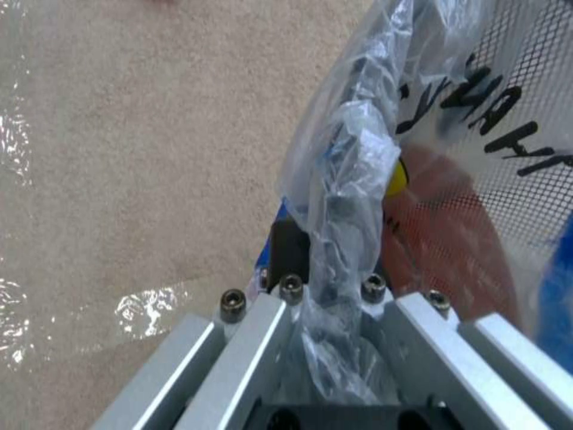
In this photo, of the spot at <454, 292> and the spot at <203, 18>, the more distant one is the spot at <203, 18>.
The spot at <71, 239> has a depth from the camera of 14.2 in.
The spot at <154, 210> has a depth from the camera of 15.5 in.
The Euclidean distance from the spot at <326, 111> to the spot at <454, 292> measures 6.6 in.
